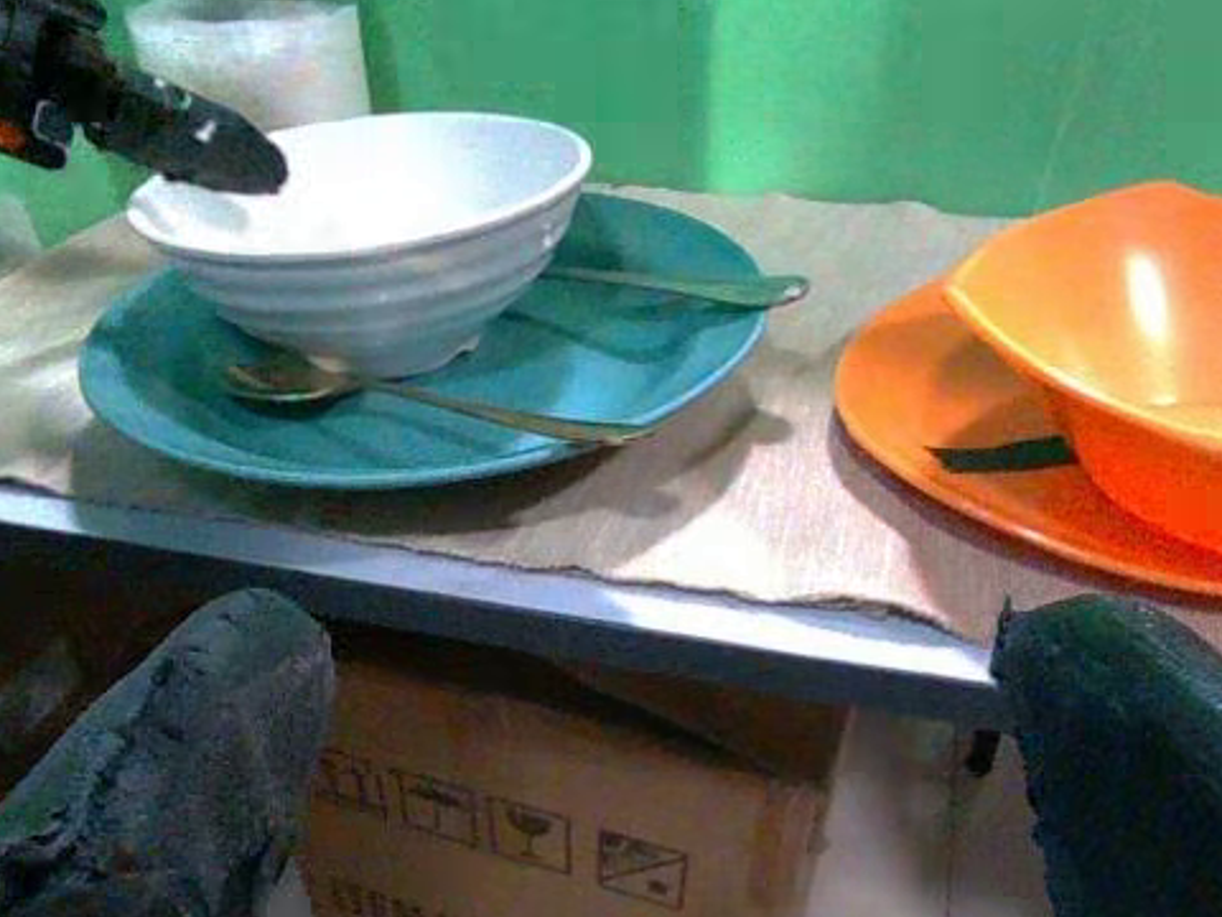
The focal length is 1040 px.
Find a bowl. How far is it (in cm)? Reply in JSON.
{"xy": [446, 194], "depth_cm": 41.3}
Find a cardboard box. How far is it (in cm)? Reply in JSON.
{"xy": [558, 887], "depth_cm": 57.1}
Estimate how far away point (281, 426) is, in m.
0.35
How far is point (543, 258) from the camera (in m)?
0.36
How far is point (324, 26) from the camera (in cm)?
51.8
